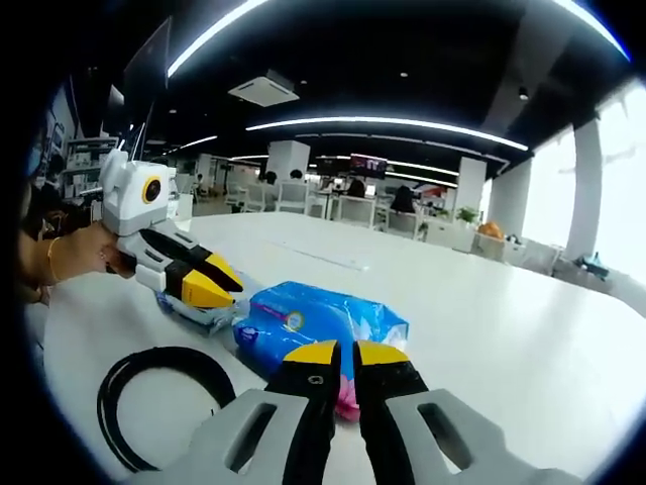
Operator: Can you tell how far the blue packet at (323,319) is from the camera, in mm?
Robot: 161
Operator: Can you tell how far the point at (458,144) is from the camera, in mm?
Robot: 3987
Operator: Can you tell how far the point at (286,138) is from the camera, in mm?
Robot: 4898
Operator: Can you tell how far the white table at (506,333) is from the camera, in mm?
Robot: 251
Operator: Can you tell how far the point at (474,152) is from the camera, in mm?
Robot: 3944
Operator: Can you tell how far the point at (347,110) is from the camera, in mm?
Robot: 3590
